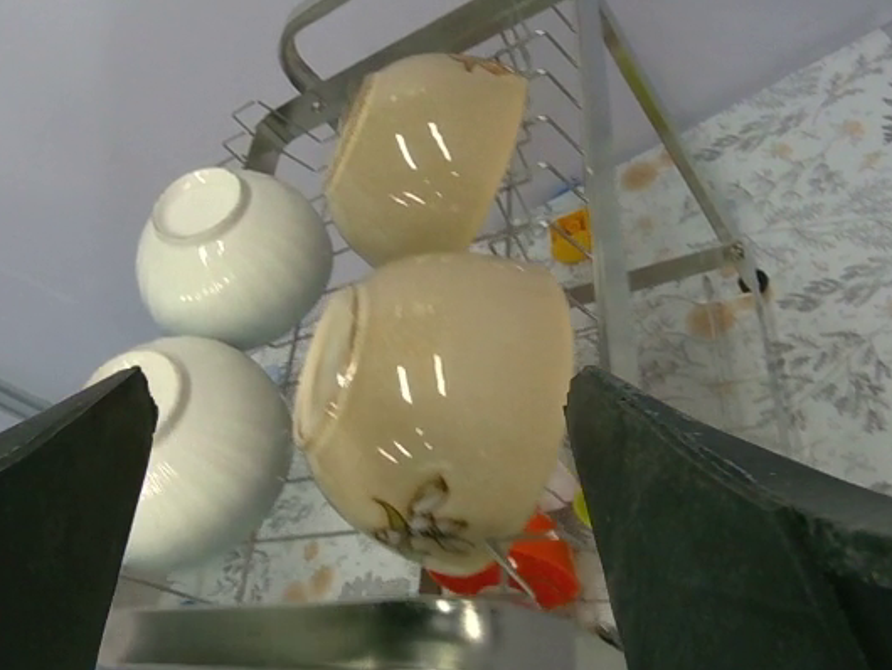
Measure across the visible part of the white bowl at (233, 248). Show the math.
Physical size ≈ 10.6 cm
Edges: (142, 237), (329, 277)
Apparent size = √((329 - 142)² + (277 - 237)²) = 191 px
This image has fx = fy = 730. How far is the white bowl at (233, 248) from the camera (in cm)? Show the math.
Depth = focal length × physical size / apparent size = 730 × 10.6 / 191 = 40.5 cm
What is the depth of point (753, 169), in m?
0.690
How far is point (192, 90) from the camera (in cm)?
71.8
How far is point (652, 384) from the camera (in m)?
0.638
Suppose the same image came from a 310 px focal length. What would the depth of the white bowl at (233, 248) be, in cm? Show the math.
Depth = focal length × physical size / apparent size = 310 × 10.6 / 191 = 17.2 cm
